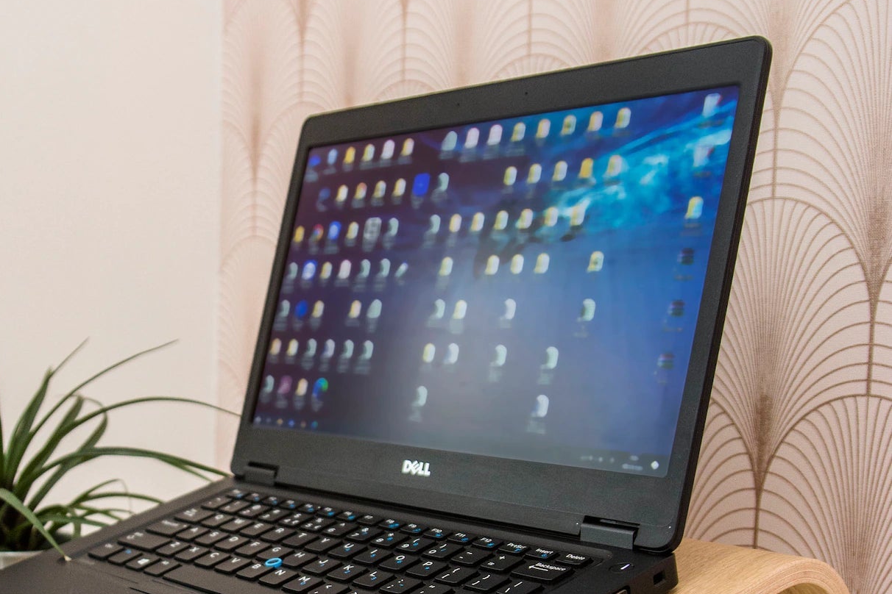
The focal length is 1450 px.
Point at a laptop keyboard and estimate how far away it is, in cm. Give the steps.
Location: (338, 571)
Opposite edges: (88, 552), (578, 571)
Size in pixels = sqrt((578 - 88)^2 + (571 - 552)^2) = 490 px
True size ≈ 19.0 cm
Distance from the camera = focal length * true size / size in pixels = 1450 * 19.0 / 490 = 56.2 cm
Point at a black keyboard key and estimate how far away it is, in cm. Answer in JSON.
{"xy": [225, 586], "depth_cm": 57.4}
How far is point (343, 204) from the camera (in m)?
0.695
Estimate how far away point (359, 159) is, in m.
0.693
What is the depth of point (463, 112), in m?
0.646
